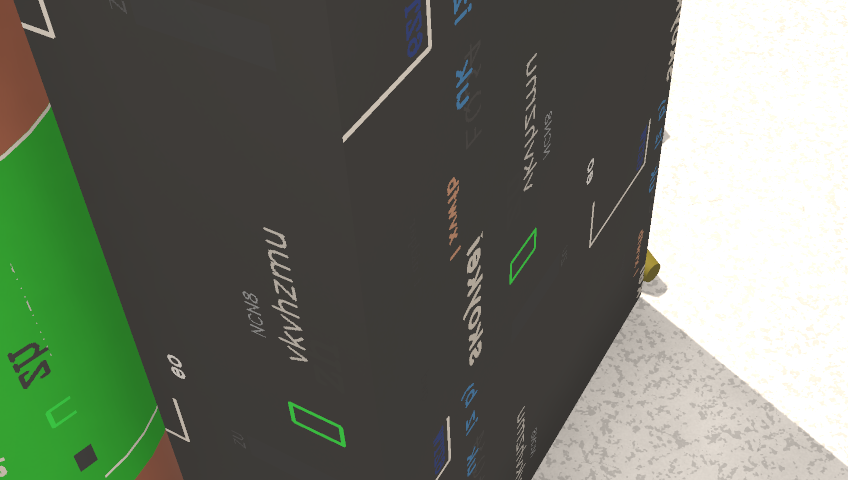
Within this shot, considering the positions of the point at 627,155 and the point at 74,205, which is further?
the point at 627,155

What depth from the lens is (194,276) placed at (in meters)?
0.215

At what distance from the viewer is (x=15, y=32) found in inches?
8.49

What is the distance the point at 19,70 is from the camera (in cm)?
21.9

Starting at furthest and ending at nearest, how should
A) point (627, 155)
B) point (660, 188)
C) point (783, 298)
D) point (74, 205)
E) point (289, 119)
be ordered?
point (660, 188)
point (783, 298)
point (627, 155)
point (74, 205)
point (289, 119)

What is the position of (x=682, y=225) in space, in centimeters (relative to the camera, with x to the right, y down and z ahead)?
(9.5, -0.5, 41.6)

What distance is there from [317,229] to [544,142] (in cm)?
7.8

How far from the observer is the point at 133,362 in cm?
28.7

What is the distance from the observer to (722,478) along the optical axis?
0.340 m

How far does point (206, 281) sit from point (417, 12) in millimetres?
72

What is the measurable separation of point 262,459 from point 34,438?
5.6cm

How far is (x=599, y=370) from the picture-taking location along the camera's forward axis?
0.371m

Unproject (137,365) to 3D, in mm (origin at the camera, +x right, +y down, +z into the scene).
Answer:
(-74, 32, 289)

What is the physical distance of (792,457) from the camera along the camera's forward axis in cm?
34.4

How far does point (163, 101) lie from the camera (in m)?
0.182

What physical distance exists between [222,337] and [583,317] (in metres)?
0.136

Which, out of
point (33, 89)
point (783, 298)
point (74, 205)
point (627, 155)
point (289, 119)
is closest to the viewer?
point (289, 119)

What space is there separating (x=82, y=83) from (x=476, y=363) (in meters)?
0.110

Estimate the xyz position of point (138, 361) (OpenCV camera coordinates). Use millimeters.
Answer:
(-73, 31, 289)

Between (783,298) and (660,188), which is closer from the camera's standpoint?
(783,298)

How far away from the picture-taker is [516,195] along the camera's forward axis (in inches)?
9.49

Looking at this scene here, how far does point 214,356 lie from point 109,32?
8.0cm
